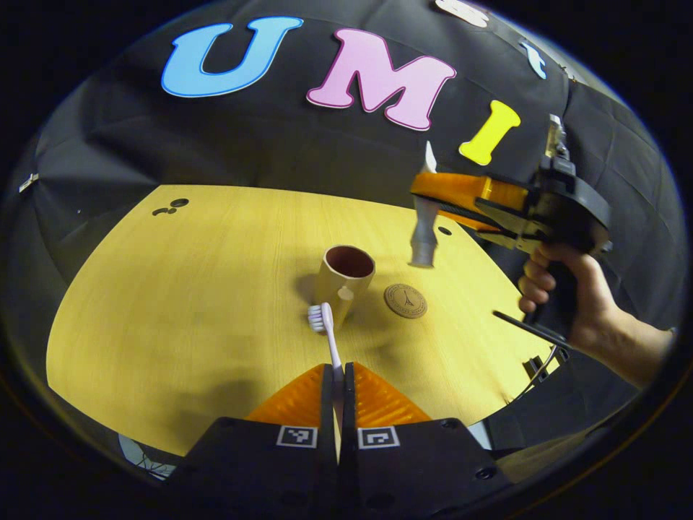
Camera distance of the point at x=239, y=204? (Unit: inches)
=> about 21.9in
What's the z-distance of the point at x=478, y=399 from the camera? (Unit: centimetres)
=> about 28.4cm
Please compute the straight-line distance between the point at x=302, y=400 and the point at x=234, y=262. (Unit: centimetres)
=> about 36.9cm
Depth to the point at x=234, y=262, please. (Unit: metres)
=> about 0.398m
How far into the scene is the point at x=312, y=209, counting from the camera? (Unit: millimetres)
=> about 631mm
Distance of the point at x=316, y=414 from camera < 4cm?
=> no
